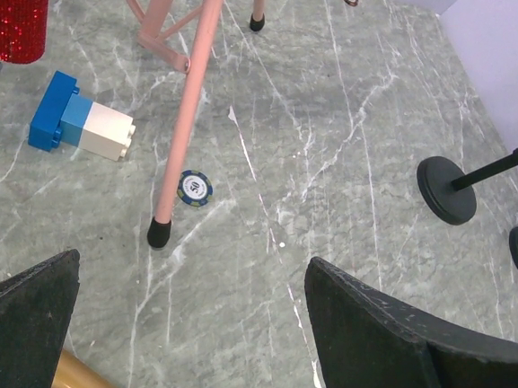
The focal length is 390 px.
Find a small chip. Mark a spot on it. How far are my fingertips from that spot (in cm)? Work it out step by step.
Where the fingertips would meet: pixel (191, 261), depth ≈ 14.9 cm
Small chip: pixel (196, 188), depth ≈ 39.6 cm
Ahead = object depth − fingertip depth = 39.6 − 14.9 = 24.7 cm
Right of the fingertips ≈ -0.5 cm
Down from the fingertips ≈ -4.6 cm
Distance = √(ahead² + right² + down²) = √(24.7² + (-0.5)² + (-4.6)²) = 25.1 cm
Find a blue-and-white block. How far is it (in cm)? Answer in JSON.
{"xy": [82, 124], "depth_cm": 33.5}
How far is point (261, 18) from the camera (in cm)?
50.9
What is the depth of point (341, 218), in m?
0.472
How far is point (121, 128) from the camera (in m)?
0.350
